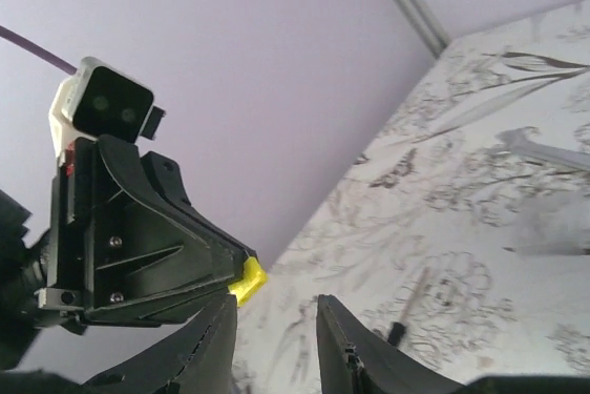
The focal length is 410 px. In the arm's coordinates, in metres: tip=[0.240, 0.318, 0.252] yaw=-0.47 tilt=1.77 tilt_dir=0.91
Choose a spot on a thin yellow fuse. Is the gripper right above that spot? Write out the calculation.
Thin yellow fuse: pixel (248, 282)
Where the gripper would land: below the picture
Error right in the picture ≈ -0.010 m
Error up in the picture ≈ 0.021 m
Picture right, in the arm's axes = (cos(yaw), sin(yaw)) = (cos(-0.47), sin(-0.47)) = (0.892, -0.453)
Picture up, in the arm's axes = (-sin(yaw), cos(yaw)) = (0.453, 0.892)
Move = error right × picture right + error up × picture up = -0.010 × (0.892, -0.453) + 0.021 × (0.453, 0.892) = (0.001, 0.023) m
New position = tip + move = (0.240, 0.318) + (0.001, 0.023) = (0.241, 0.341) m
Distance to move = √(0.001² + 0.023²) = 0.023 m
Lined up (within 0.02 m)? 0.023 ≥ 0.02, so no
